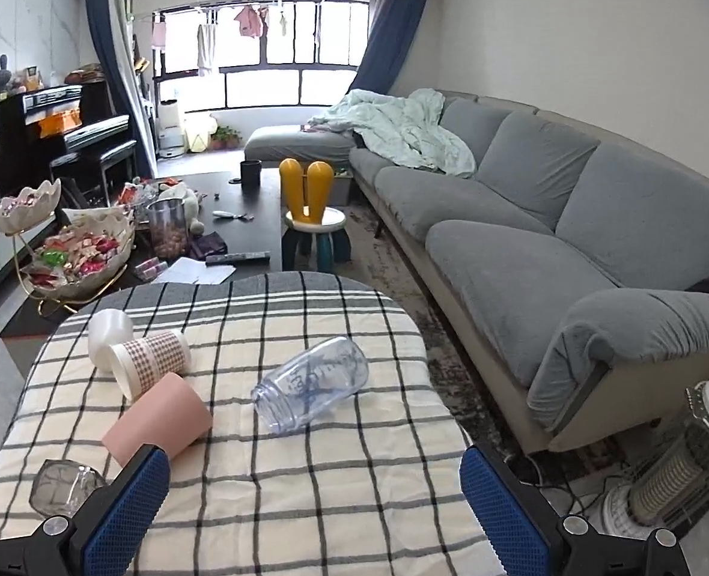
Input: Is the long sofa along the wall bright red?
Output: No, the sofa is grey.
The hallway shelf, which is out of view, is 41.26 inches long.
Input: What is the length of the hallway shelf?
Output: 41.26 inches
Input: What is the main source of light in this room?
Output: Daylight from the window
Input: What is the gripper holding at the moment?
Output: The gripper isn't holding anything.
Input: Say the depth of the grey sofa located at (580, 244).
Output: 120.6 centimeters
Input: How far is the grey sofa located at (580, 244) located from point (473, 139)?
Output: 113.3 centimeters
